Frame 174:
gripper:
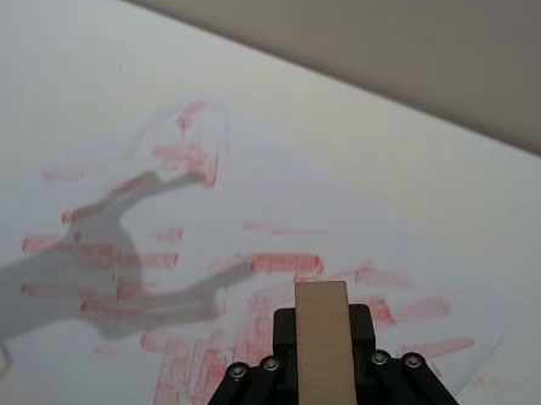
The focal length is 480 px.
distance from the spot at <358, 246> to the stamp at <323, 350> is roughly 146 millimetres
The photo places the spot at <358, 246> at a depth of 284 millimetres.
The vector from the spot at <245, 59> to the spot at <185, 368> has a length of 283 millimetres.
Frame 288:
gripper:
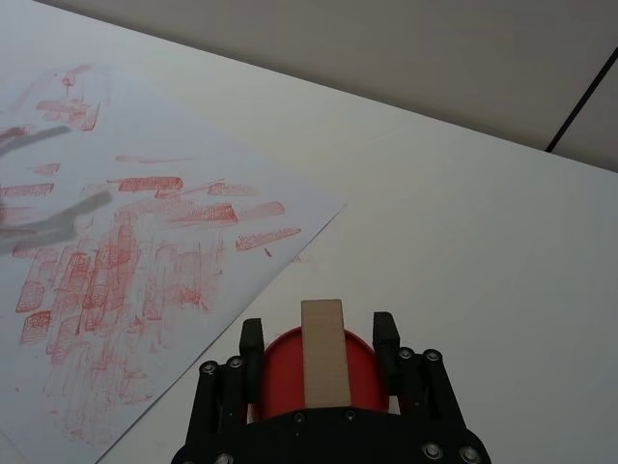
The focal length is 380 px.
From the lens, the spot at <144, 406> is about 174 millimetres away.
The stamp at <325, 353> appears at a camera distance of 144 millimetres.
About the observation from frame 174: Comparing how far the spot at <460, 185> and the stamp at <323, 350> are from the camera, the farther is the spot at <460, 185>.
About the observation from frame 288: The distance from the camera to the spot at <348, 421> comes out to 107 millimetres.
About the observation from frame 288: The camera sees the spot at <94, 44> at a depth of 365 millimetres.
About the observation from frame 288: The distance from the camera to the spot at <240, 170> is 276 millimetres.
